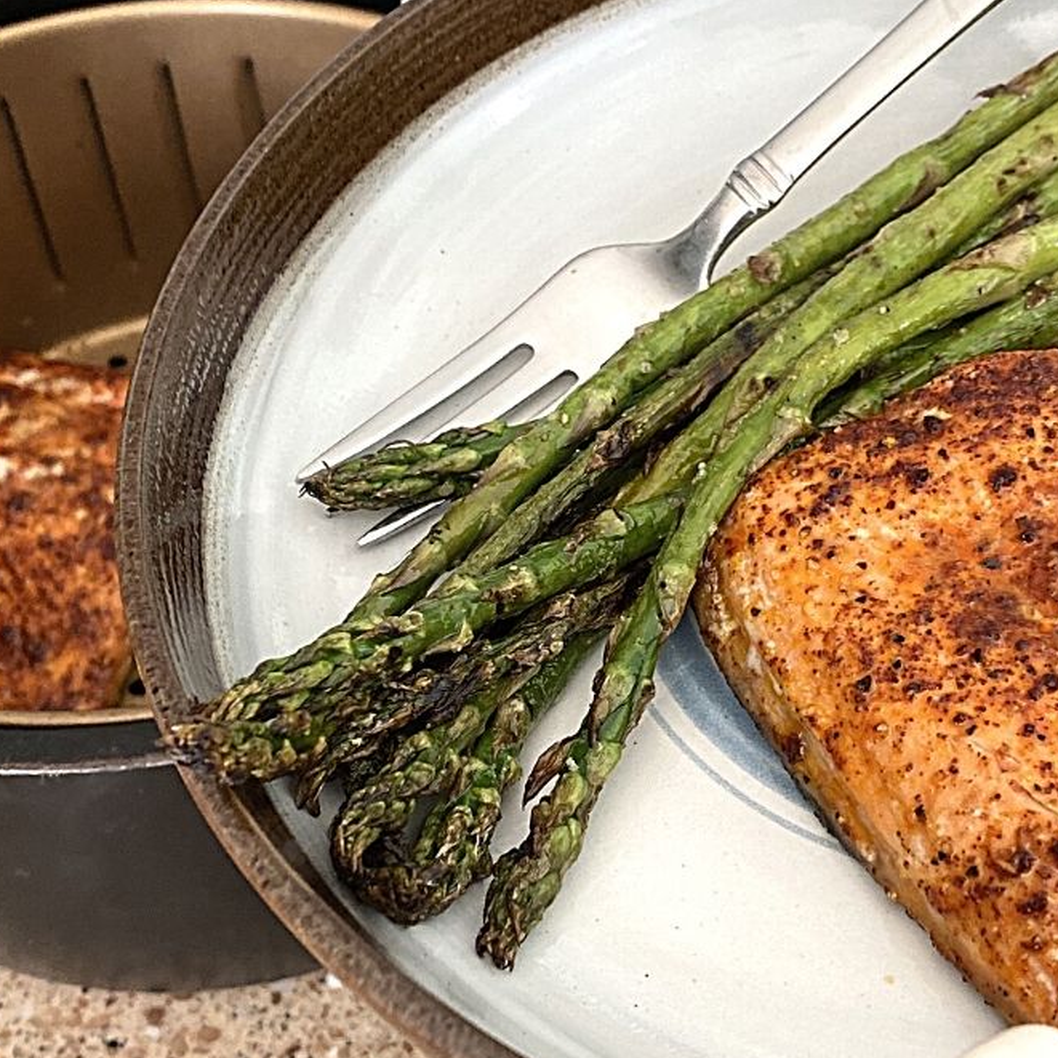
[request] Can u tell how long the fork tine at pixel (424, 397) is
(in cm) Digits only.
[reply] 4.2
[request] From where the camera stands, is the cooked salmon fillet at pixel (10, 545) or the fork tine at pixel (424, 397) closer?
[reply] fork tine
[request] From this vantage point, how far off is the asparagus spear at pixel (794, 415), in cm? Digits only.
[reply] 36.5
